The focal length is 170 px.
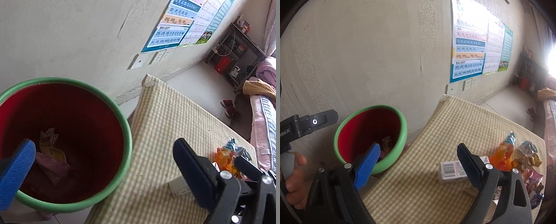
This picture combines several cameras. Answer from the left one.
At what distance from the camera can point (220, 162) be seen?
1.233ft

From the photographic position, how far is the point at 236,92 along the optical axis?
7.343 ft

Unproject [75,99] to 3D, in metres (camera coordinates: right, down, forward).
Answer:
(-0.131, -0.024, 0.338)

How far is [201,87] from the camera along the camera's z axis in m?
1.71

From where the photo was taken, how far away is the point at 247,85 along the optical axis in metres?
1.42

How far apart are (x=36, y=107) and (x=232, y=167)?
510 mm

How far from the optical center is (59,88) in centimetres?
31.1

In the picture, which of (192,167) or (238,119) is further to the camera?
(238,119)

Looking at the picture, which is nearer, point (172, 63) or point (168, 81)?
point (172, 63)

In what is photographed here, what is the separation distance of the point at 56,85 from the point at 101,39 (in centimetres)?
21.6

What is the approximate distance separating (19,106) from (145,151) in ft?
0.87

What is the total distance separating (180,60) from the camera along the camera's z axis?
1302 mm

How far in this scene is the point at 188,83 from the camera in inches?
63.44

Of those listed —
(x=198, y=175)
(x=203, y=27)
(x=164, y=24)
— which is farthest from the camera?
(x=203, y=27)

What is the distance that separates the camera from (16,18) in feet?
0.68

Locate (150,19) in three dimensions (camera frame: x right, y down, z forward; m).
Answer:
(0.055, -0.319, 0.534)

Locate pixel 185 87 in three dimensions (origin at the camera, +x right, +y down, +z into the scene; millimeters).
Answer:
(444, -212, 1531)

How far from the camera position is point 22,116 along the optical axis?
303 mm

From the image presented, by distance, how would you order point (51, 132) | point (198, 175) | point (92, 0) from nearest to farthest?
point (198, 175), point (92, 0), point (51, 132)

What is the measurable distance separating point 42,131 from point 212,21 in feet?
4.50

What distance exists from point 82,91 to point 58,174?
0.761 feet

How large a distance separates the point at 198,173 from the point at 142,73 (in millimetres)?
847

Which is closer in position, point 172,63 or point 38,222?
point 38,222
